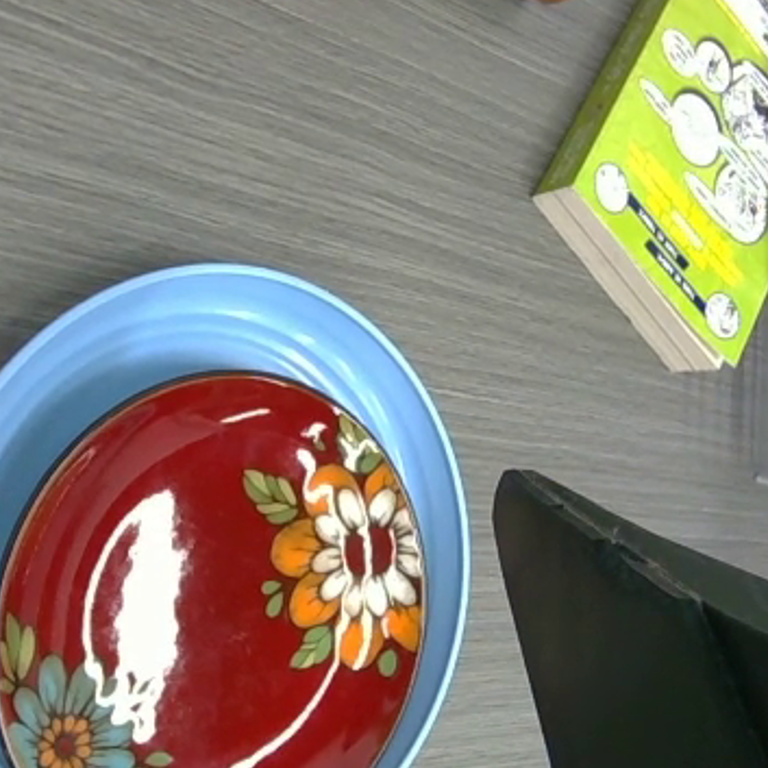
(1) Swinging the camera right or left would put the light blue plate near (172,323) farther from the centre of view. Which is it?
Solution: right
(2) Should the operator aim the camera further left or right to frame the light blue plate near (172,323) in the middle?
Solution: left
